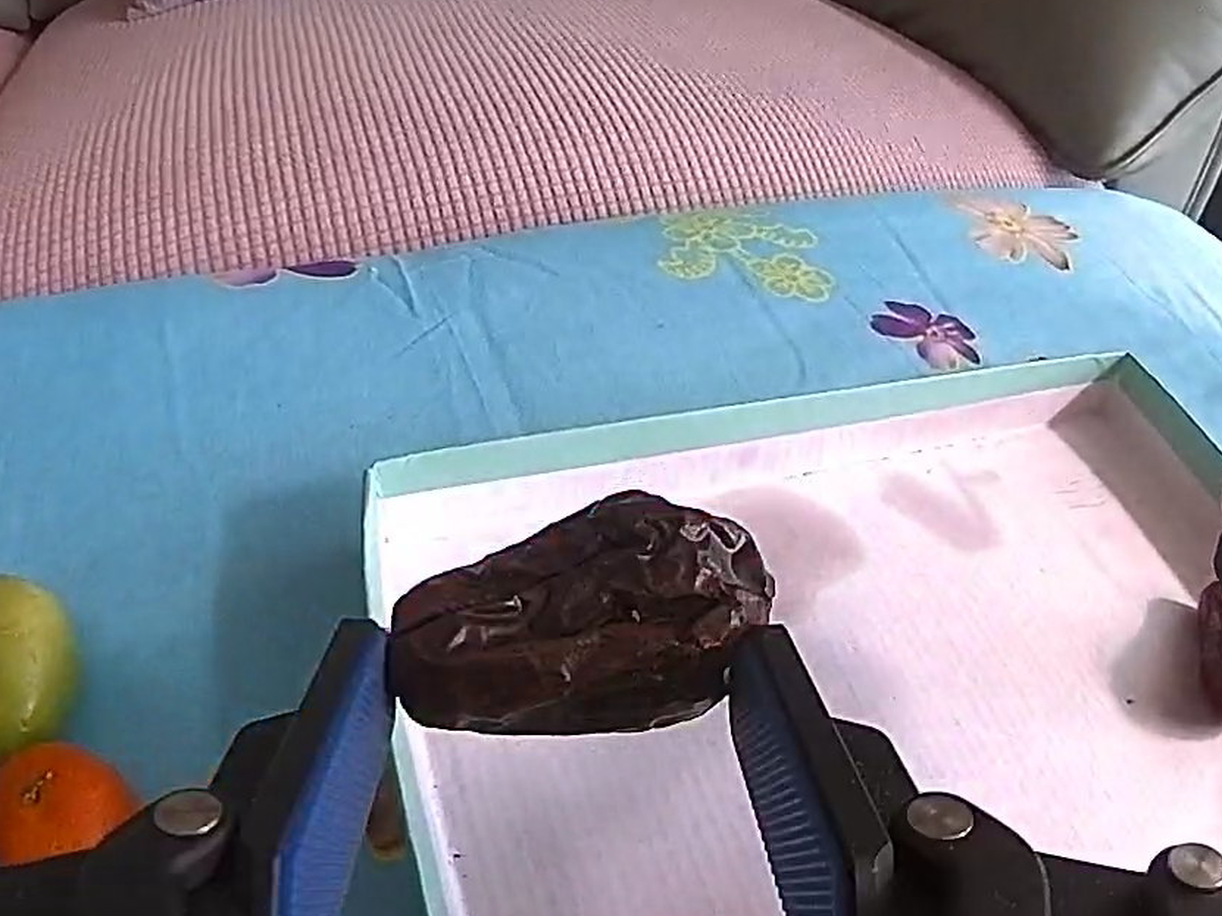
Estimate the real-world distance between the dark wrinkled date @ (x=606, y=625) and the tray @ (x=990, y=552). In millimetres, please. Roughly 198 mm in a straight line.
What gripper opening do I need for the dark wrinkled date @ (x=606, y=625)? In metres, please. Approximately 0.030 m.
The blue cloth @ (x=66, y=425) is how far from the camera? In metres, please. Close to 0.274 m.
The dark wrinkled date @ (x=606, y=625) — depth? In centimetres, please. Somewhere near 11.6 cm.
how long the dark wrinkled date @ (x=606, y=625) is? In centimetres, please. That's around 5.3 cm.
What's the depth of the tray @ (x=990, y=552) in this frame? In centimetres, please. 26.2 cm.
